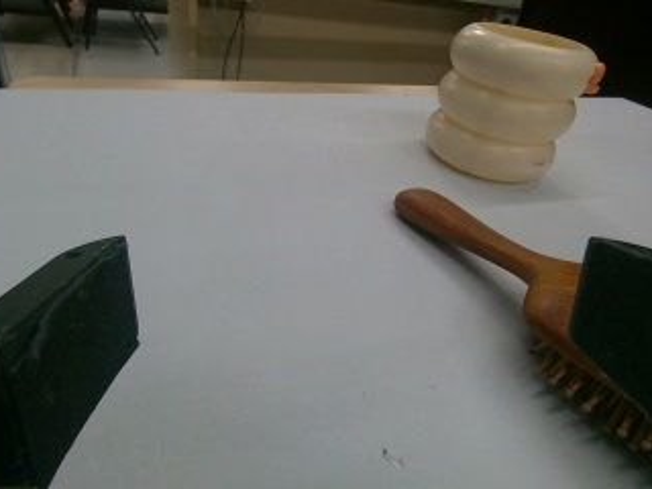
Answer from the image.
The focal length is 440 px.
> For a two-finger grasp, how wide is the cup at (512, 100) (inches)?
About 3.9 inches across.
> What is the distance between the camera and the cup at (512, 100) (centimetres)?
Around 30.7 centimetres.
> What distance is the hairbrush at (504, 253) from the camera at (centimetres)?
22.2 centimetres or so.
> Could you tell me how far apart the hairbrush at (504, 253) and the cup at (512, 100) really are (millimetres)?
142 millimetres
